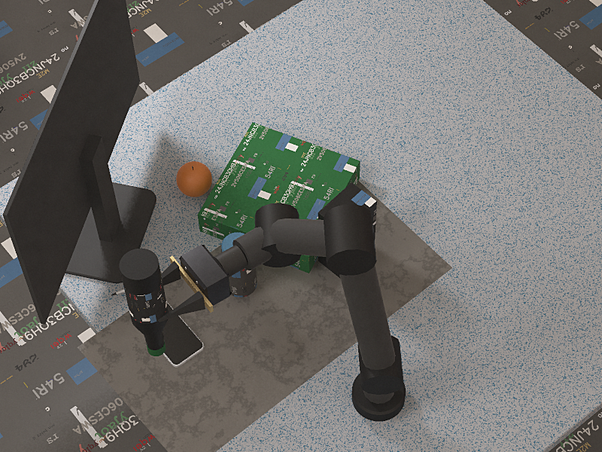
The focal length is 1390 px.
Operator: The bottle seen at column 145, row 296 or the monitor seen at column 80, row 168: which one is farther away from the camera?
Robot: the monitor
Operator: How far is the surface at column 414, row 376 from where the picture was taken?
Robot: roughly 2.54 m
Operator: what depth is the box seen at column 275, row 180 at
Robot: roughly 2.70 m
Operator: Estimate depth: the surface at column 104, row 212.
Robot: roughly 2.60 m
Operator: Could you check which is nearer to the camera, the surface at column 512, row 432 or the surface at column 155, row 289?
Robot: the surface at column 155, row 289
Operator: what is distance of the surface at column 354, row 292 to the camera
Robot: roughly 2.14 m
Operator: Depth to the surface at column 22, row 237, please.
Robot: roughly 2.26 m
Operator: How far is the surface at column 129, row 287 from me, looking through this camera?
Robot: roughly 2.11 m
